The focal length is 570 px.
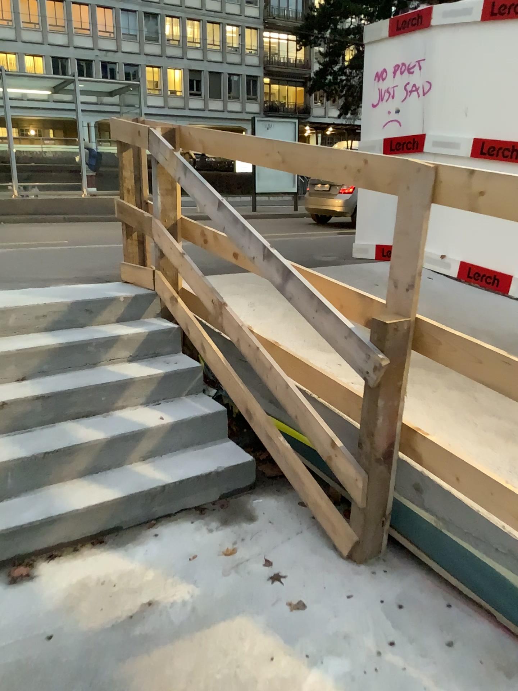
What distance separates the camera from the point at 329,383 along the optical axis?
2.60m

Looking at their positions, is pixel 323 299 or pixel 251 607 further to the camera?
pixel 323 299

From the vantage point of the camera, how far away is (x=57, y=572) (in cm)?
224

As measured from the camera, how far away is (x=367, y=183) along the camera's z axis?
2.12 m

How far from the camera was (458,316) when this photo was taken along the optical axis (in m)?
3.86

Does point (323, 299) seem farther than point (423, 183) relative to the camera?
Yes

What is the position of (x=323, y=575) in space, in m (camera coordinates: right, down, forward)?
(0.25, 0.92, 2.21)

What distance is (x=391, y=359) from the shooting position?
200cm

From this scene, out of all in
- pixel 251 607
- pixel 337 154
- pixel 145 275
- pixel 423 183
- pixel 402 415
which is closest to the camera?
pixel 423 183

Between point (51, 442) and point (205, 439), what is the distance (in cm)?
76

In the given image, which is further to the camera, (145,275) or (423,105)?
(423,105)

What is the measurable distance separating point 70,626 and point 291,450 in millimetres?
1149

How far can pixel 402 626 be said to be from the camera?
1950 millimetres

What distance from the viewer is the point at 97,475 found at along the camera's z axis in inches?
104

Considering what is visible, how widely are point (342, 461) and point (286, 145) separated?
1385 mm

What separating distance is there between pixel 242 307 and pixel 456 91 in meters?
2.62

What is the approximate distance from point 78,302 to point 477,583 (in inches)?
103

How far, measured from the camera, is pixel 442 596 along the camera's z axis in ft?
6.87

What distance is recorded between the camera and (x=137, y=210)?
12.7 feet

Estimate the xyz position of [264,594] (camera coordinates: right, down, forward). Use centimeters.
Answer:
(2, 95, 212)

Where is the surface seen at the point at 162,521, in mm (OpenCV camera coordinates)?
(-431, 822, 2572)

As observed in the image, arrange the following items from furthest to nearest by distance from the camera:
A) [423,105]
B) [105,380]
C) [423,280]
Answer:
[423,105] → [423,280] → [105,380]

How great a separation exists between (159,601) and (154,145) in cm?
233
